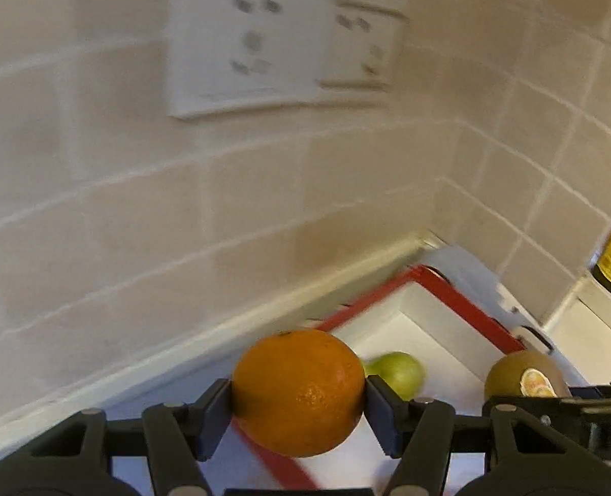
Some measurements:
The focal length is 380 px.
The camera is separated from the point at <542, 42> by 0.272 meters.
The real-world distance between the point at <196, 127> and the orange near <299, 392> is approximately 0.153 meters.
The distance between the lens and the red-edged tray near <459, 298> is 0.332 meters.
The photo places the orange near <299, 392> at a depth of 0.125 meters.
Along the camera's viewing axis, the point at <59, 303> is 0.197 meters out.
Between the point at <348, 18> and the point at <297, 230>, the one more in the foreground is the point at <348, 18>.
